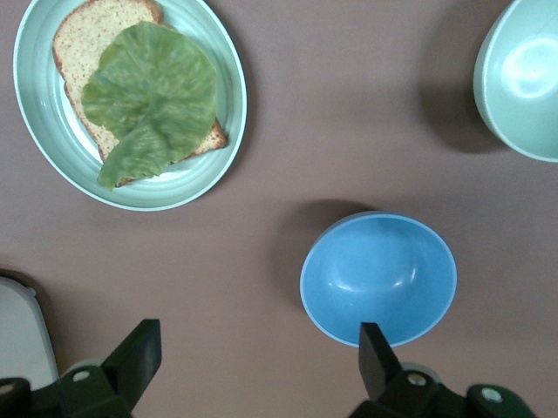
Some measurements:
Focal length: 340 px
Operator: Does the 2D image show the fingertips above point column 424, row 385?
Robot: Yes
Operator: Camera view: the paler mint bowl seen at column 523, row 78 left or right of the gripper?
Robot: Right
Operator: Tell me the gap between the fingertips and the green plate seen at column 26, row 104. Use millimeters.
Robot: Around 292 mm
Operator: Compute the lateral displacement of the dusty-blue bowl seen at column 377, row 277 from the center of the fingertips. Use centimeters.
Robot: 10.7 cm right
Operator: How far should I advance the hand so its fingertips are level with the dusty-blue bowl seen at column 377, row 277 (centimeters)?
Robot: Around 17.6 cm
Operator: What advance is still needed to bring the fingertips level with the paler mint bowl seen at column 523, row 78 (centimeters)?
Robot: Around 12.5 cm
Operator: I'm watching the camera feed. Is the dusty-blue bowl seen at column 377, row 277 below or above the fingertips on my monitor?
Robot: Above
